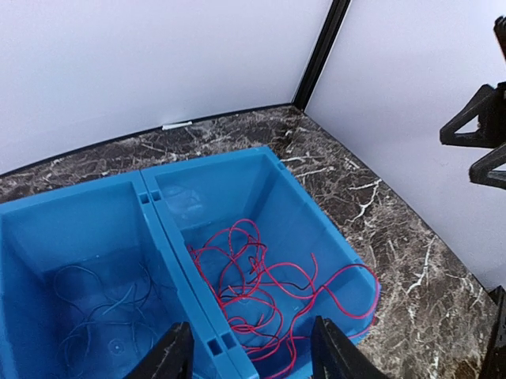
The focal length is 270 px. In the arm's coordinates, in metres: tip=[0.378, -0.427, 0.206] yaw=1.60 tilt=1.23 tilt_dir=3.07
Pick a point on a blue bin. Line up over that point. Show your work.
Blue bin: pixel (201, 195)
Where the gripper would land: (218, 365)
Gap right in the picture ≈ -0.024 m
Gap up in the picture ≈ 0.187 m
Picture right, in the arm's axes = (cos(yaw), sin(yaw)) = (cos(1.60), sin(1.60)) = (-0.029, 1.000)
Picture up, in the arm's axes = (-sin(yaw), cos(yaw)) = (-1.000, -0.029)
Move = gap right * picture right + gap up * picture up = -0.024 * (-0.029, 1.000) + 0.187 * (-1.000, -0.029) = (-0.186, -0.029) m
Goal = tip + move = (0.378, -0.427) + (-0.186, -0.029) = (0.192, -0.456) m
Distance to move = sqrt((-0.186)^2 + (-0.029)^2) = 0.188 m
Lined up to begin with (within 0.02 m)? 0.188 >= 0.02, so no
